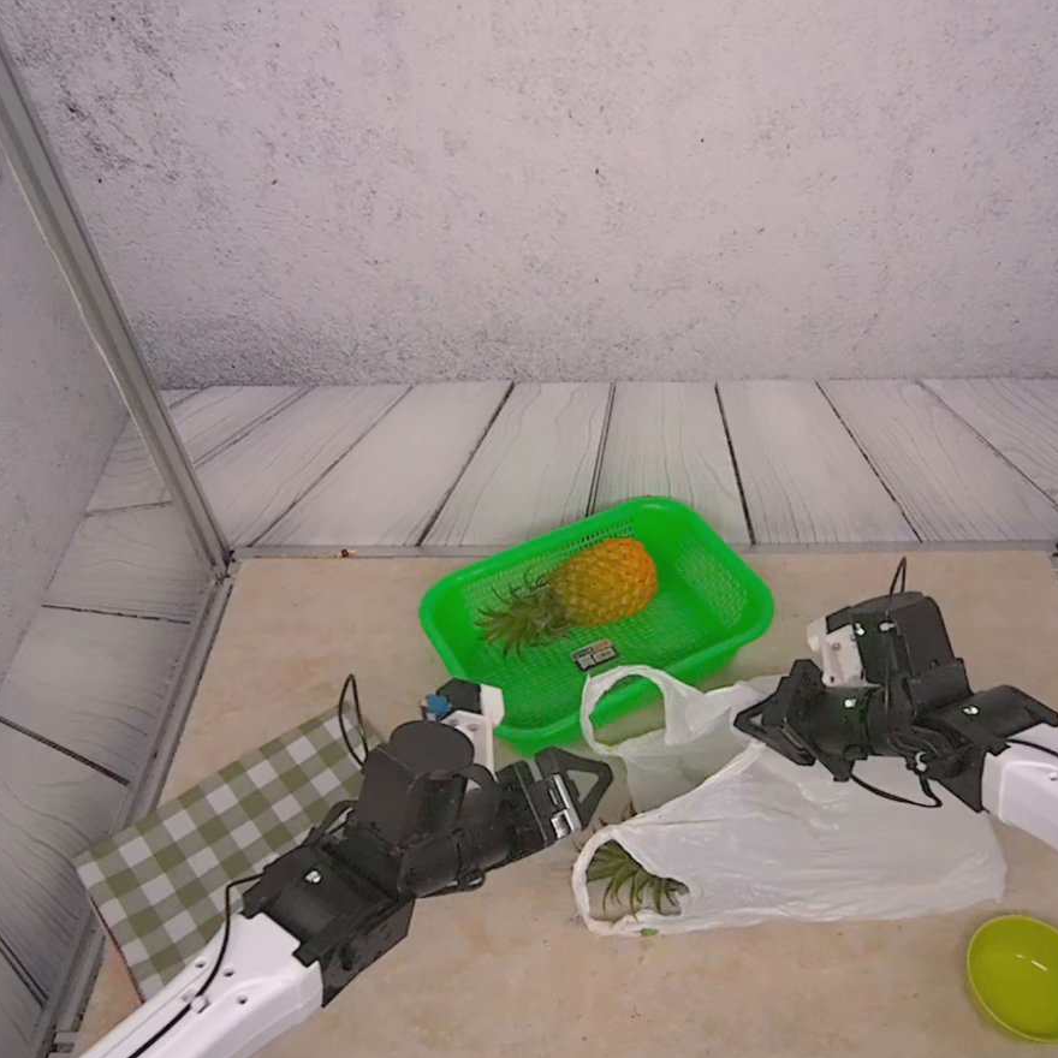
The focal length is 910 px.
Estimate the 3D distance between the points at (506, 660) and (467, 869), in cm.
48.6
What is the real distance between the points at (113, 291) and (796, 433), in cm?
79.6
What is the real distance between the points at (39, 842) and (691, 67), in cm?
95.2
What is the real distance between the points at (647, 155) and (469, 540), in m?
0.558
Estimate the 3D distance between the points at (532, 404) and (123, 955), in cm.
73.4
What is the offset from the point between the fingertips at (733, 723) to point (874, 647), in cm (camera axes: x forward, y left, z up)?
-16.4, -8.1, 7.6
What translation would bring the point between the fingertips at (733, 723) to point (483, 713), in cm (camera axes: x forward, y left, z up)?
-12.9, 21.6, 2.3
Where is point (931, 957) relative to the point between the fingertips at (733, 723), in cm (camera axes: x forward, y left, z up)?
3.5, -19.6, -23.1
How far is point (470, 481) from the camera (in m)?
1.185
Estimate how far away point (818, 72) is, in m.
0.831
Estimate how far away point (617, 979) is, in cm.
86.7
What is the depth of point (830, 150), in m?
0.882
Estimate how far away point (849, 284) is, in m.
0.990
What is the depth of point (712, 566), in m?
1.115
